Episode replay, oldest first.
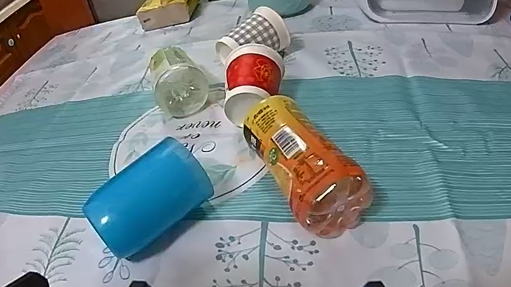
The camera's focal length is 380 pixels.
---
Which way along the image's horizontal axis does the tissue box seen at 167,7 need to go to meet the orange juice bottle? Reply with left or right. Right.
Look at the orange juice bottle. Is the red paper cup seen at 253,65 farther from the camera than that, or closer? Farther.
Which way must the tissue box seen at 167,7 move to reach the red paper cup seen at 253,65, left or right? Right.
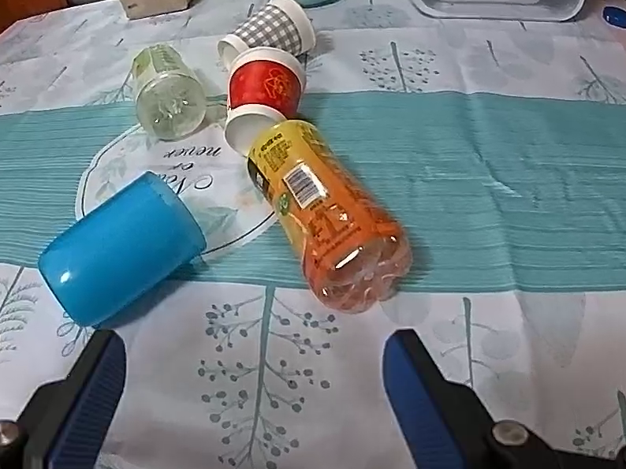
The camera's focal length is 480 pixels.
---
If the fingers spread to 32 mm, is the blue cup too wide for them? Yes.
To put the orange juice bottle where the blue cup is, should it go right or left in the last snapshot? Left.
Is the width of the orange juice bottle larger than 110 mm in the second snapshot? No.
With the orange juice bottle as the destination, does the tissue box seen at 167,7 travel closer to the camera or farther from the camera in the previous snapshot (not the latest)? Closer.
